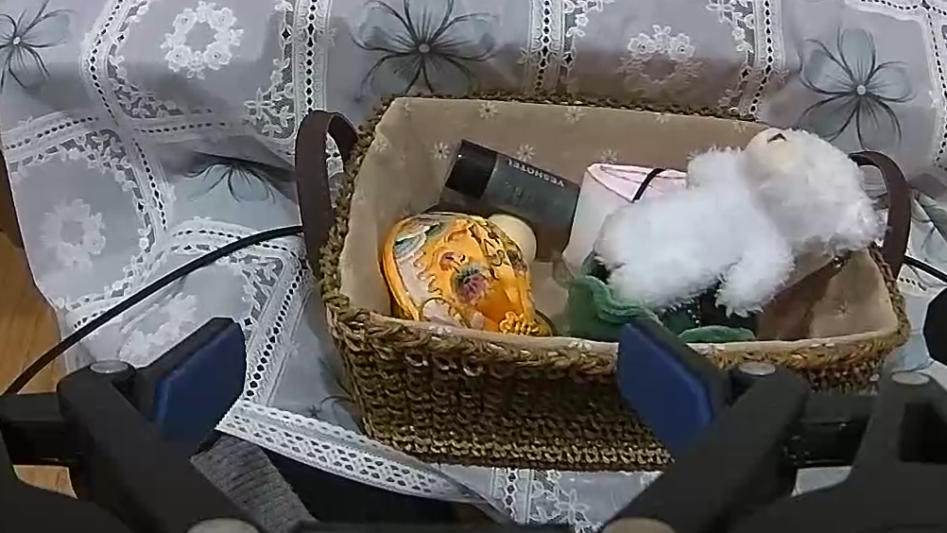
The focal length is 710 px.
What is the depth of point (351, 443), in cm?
24.2
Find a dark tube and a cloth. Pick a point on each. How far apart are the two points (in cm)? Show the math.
Dark tube: at (511, 177), depth ≈ 35.8 cm
Cloth: at (201, 42), depth ≈ 34.9 cm
Offset across the image ≈ 17.5 cm
Depth offset = 35.8 - 34.9 = 0.9 cm
Total distance = √(offset across the image² + depth offset²) = √(17.5² + 0.9²) = 17.5 cm
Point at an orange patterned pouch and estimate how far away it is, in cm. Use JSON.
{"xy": [455, 272], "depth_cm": 27.9}
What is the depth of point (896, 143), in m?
0.334
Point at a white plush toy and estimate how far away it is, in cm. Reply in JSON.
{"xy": [739, 226], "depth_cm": 24.9}
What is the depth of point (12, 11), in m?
0.377
